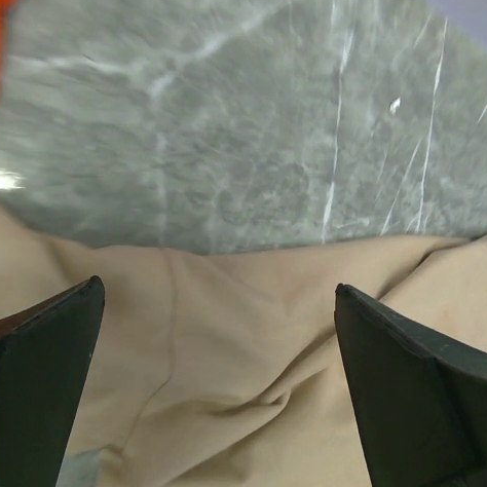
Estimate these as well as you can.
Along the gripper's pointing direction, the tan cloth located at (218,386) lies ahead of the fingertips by 1.5 cm.
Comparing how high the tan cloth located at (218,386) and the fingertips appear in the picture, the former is lower.
